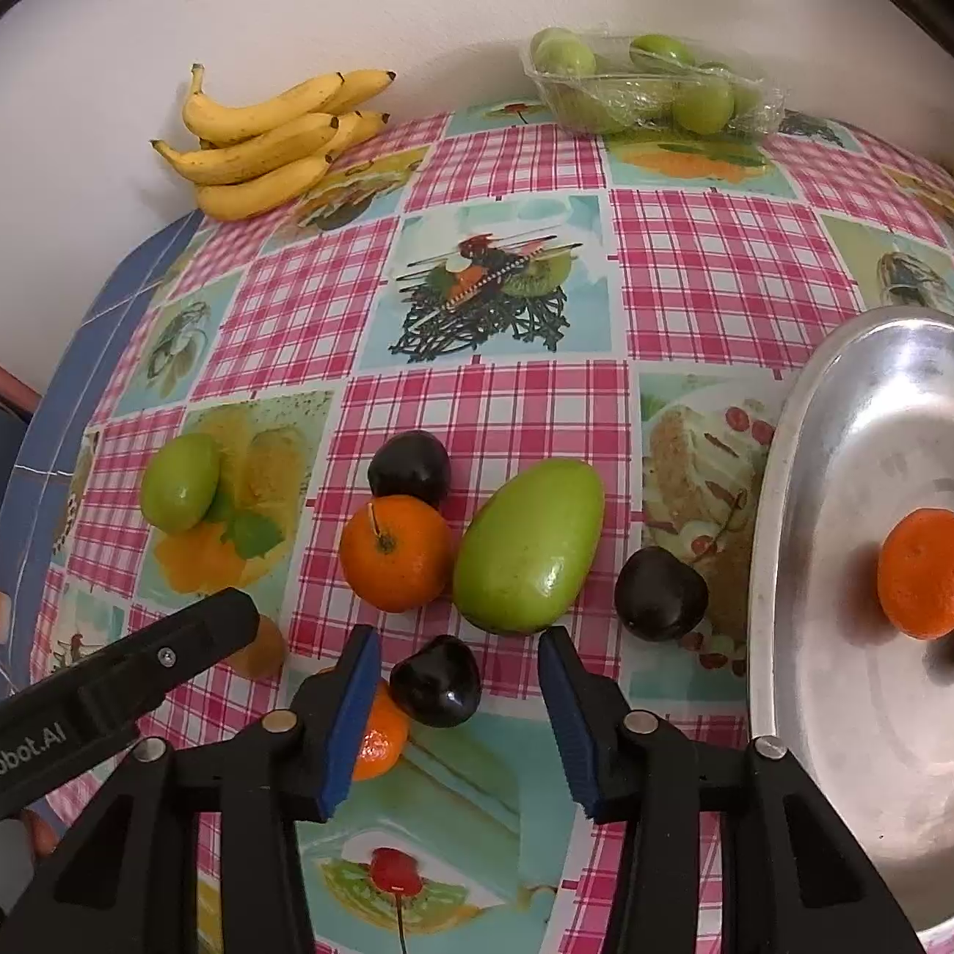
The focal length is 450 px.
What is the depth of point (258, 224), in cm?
30.4
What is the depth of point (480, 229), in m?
0.203
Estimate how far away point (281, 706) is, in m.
0.155
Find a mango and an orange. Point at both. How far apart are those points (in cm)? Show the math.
Mango: at (529, 544), depth ~ 11.4 cm
Orange: at (395, 548), depth ~ 13.0 cm
Difference across the image ~ 3.6 cm
Depth difference = 13.0 - 11.4 = 1.6 cm
Distance = sqrt(difference across the image**2 + depth difference**2) = sqrt(3.6**2 + 1.6**2) = 3.9 cm
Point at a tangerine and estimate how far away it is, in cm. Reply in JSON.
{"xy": [387, 730], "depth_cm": 11.9}
